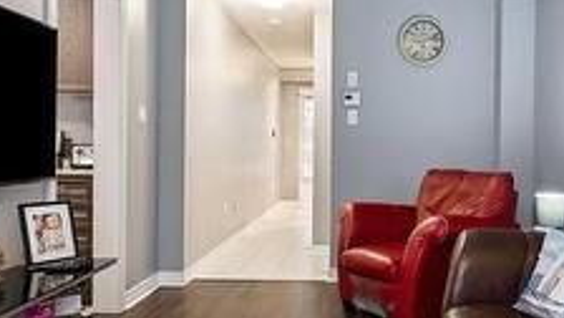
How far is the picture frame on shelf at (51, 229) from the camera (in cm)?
247.1
